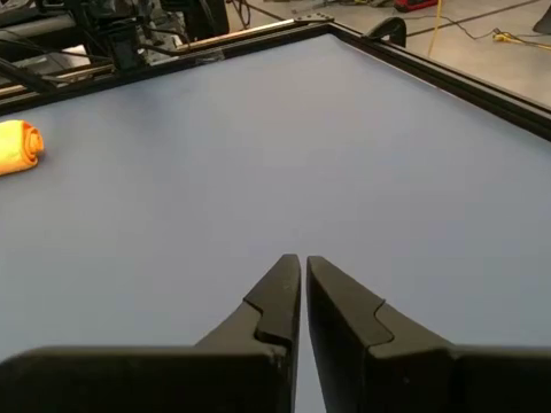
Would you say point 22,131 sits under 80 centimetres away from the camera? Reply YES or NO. YES
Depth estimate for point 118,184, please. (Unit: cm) 40.2 centimetres
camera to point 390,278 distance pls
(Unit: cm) 24.6 centimetres
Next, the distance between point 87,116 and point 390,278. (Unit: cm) 52.1 centimetres
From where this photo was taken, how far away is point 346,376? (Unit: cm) 6.8 centimetres
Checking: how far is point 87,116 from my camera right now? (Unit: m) 0.566 metres
